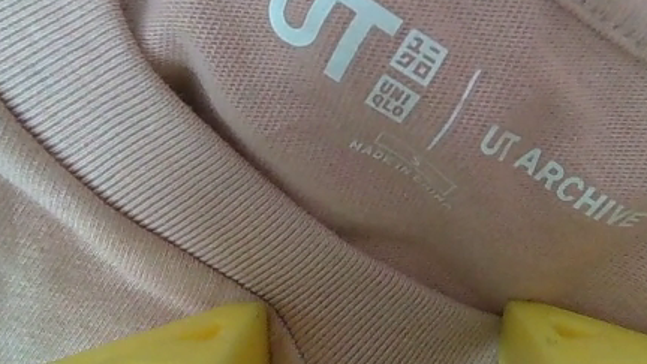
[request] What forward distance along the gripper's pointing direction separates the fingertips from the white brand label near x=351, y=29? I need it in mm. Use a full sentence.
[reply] The forward offset of the white brand label near x=351, y=29 from the gripper's fingertips along the gripper's pointing direction is 8 millimeters.
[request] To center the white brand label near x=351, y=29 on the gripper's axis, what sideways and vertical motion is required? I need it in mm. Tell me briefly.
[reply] It's 5 millimeters left and 47 millimeters up.
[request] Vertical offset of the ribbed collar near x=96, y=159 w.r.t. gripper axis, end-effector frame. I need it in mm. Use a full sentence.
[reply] Viewed through the wrist-mounted camera, the ribbed collar near x=96, y=159 is displaced vertically from the gripper's boresight by 28 millimeters up.
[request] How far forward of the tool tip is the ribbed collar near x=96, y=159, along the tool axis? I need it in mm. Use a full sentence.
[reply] To be level with the ribbed collar near x=96, y=159, the gripper must still advance 6 millimeters.
